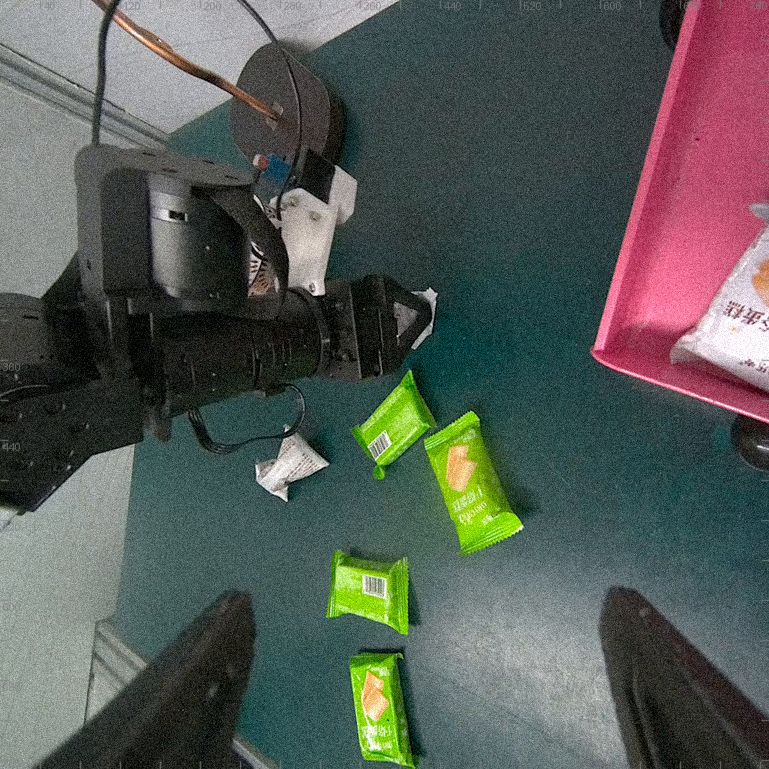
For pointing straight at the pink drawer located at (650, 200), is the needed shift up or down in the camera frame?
Up.

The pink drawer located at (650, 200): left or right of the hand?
Right.

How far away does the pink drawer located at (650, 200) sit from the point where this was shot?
21.6cm.

